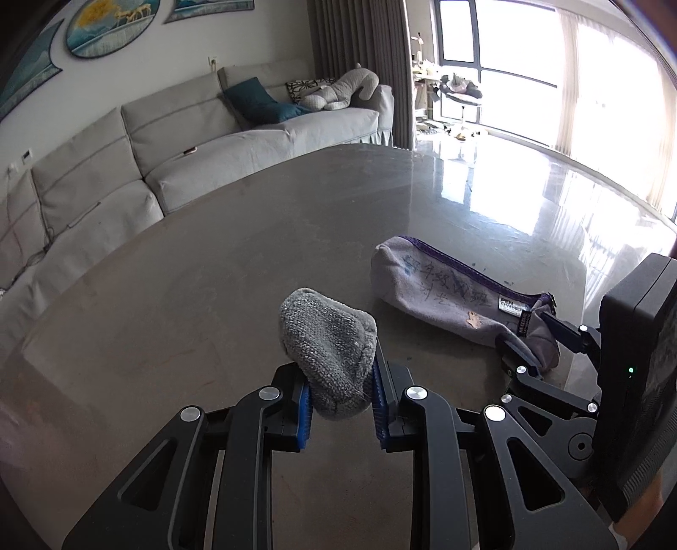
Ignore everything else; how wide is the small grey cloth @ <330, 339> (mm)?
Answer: Around 33 mm
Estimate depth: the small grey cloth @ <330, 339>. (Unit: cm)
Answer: Around 9.5 cm
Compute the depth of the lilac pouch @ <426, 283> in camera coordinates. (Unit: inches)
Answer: Around 9.0 in
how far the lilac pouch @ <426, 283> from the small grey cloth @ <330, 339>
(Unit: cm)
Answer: Around 16.0 cm
